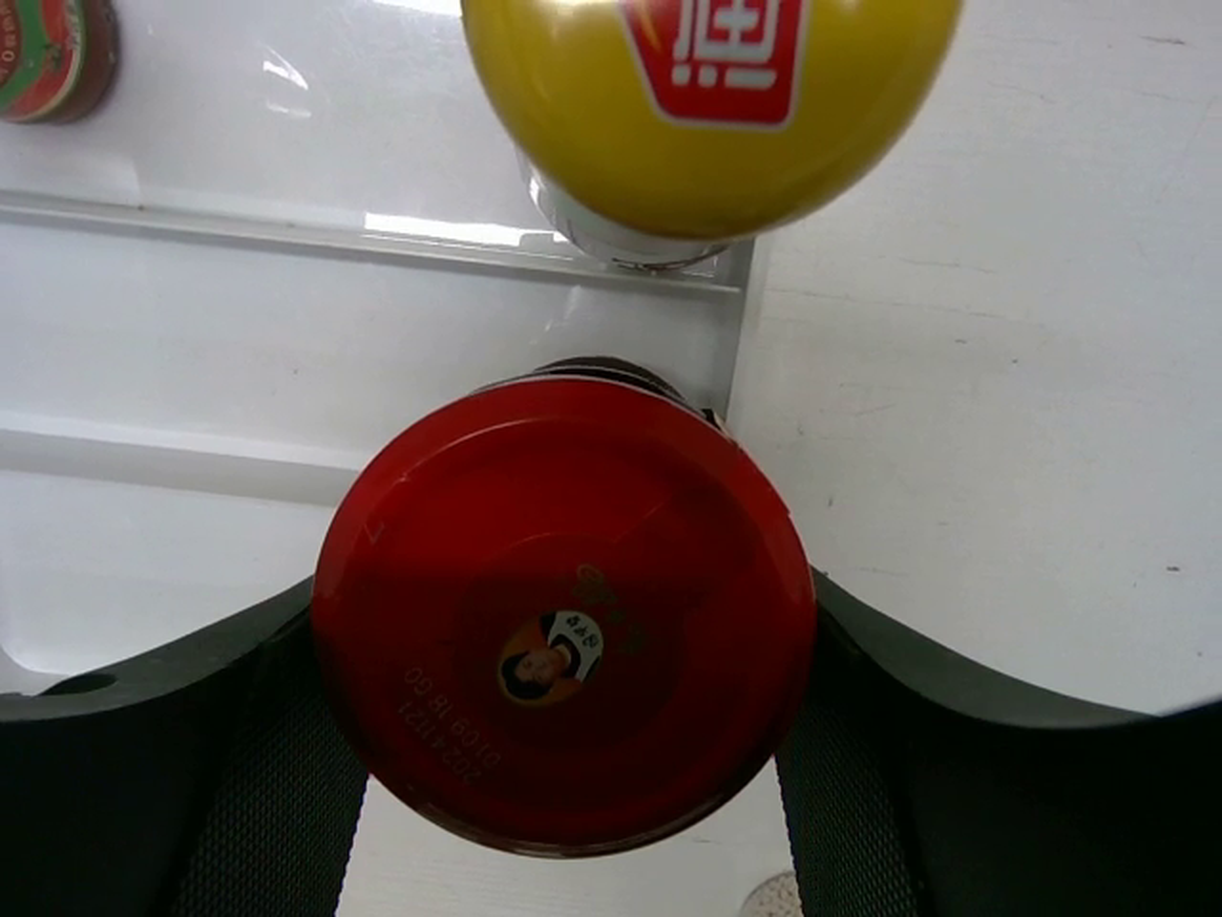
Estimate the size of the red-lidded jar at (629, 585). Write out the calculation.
Actual span ≈ 6.7 cm
Edge pixels: (345, 727), (784, 508)
Span in pixels = √((784 − 345)² + (727 − 508)²) = 491 px
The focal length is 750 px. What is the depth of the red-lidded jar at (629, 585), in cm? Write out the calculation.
Depth = focal length × actual span ÷ span in pixels = 750 × 6.7 ÷ 491 = 10.2 cm
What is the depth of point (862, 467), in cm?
25.9
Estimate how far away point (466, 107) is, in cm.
22.1
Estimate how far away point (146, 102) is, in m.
0.222
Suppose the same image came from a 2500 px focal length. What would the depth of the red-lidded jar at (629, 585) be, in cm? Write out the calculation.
Depth = focal length × actual span ÷ span in pixels = 2500 × 6.7 ÷ 491 = 34.1 cm
